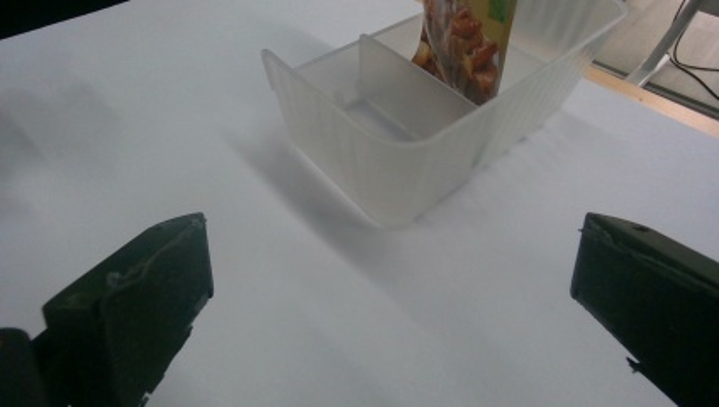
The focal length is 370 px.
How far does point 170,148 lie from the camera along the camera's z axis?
0.300 metres

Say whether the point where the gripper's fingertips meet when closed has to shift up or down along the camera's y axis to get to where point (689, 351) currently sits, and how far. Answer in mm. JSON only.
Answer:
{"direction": "down", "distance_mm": 18}

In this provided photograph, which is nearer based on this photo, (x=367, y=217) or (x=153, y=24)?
(x=367, y=217)

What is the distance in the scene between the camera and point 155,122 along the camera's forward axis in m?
0.317

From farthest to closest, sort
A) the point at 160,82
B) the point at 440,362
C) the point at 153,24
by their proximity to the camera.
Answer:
1. the point at 153,24
2. the point at 160,82
3. the point at 440,362

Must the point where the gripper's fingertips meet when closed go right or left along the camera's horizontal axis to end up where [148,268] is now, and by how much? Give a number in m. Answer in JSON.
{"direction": "left", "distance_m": 0.045}

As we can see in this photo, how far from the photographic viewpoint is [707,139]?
31.4 centimetres

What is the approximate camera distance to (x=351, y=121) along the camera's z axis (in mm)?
186

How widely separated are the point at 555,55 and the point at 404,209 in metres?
0.212

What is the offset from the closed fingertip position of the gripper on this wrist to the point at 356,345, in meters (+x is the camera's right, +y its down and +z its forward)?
(-0.010, 0.075, 0.098)

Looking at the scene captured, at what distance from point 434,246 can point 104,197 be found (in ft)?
0.796

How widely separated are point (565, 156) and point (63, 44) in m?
0.503

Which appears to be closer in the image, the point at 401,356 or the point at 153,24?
the point at 401,356

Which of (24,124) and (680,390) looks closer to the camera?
(680,390)

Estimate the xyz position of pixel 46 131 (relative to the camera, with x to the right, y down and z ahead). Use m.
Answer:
(-0.264, -0.061, 0.310)

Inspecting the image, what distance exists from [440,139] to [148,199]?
0.708 feet

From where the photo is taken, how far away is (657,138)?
31.4cm

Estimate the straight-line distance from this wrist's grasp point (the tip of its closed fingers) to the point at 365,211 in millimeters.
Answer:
145

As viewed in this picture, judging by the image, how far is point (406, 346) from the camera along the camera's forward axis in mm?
211

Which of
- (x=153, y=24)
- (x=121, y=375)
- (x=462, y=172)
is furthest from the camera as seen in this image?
(x=153, y=24)

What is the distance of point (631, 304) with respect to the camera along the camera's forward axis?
2.81 inches

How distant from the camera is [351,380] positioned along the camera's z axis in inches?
7.86

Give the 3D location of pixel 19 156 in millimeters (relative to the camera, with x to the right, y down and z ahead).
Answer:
(-271, -37, 292)

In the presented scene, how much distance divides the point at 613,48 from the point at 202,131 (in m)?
1.903

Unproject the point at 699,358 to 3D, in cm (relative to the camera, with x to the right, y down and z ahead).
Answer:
(5.6, 2.5, 6.0)

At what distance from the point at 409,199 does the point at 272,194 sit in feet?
0.354

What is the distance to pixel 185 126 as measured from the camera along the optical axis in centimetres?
31.5
